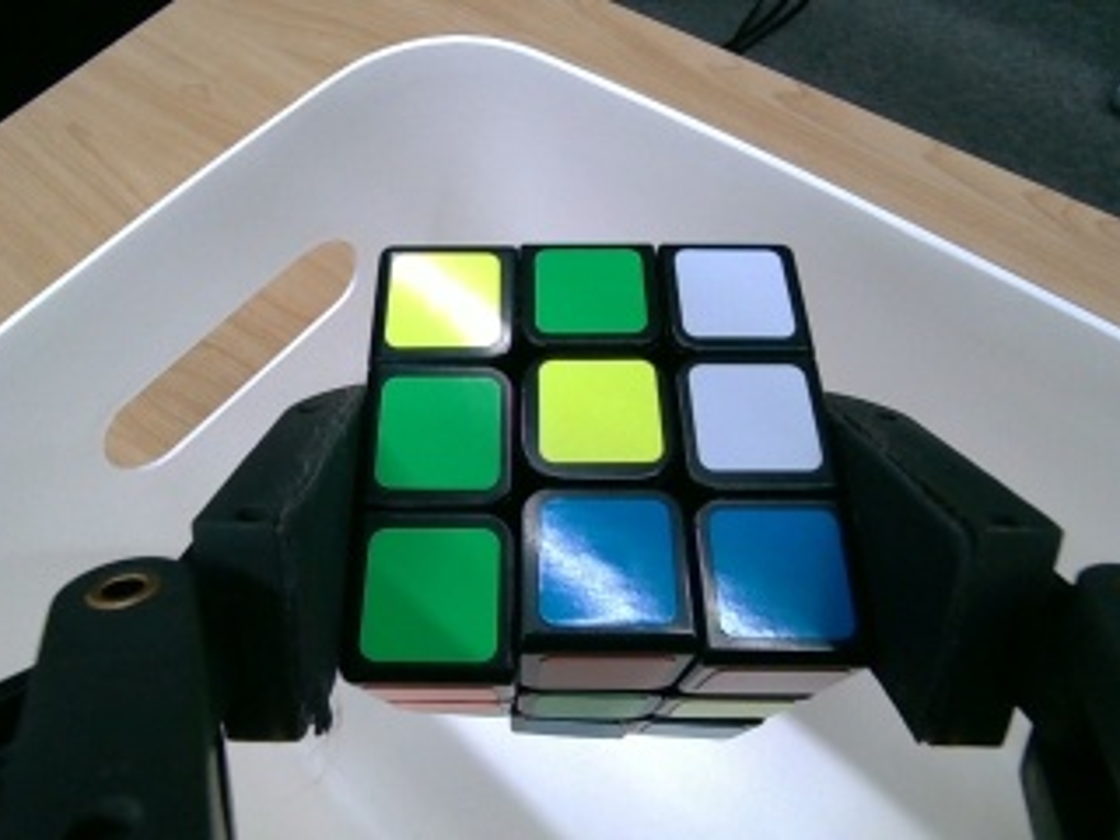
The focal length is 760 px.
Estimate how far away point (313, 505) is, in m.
0.074
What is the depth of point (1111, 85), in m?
1.196
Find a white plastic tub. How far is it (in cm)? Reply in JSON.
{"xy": [908, 264], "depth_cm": 14.7}
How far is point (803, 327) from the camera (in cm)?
9.8
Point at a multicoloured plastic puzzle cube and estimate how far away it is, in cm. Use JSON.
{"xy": [600, 463], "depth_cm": 9.0}
